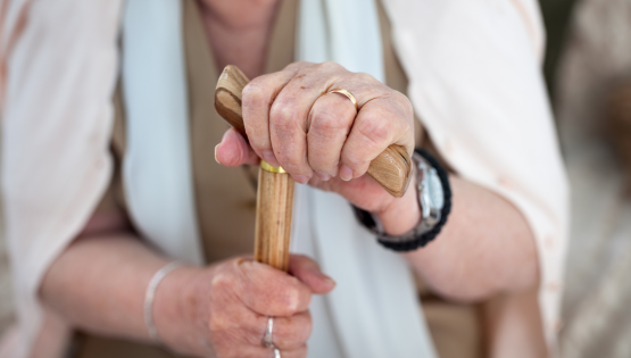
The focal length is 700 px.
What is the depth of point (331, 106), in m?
0.317
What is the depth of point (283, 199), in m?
0.371
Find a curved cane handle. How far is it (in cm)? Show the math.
Pixel: (379, 167)
Edges: (217, 90), (408, 179)
Apparent size = √((408 − 217)² + (179 − 90)²) = 211 px
Actual size ≈ 9.8 cm
Depth = focal length × actual size ÷ apparent size = 700 × 9.8 ÷ 211 = 32.5 cm
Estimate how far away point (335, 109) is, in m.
0.316
